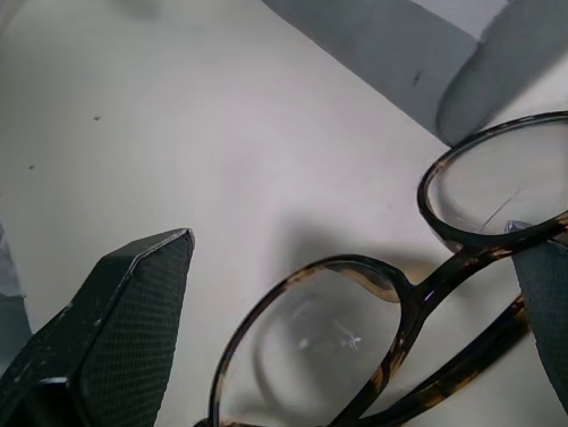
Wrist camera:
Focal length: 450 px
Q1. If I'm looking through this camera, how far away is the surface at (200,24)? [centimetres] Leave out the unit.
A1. 20.5

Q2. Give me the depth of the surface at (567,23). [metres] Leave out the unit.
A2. 0.115

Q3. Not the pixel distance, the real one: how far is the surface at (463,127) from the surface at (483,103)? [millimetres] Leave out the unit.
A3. 8

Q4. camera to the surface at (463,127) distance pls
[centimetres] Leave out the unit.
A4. 12.0

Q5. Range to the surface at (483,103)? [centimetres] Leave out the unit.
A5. 11.8

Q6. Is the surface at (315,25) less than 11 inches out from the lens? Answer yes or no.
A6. Yes.

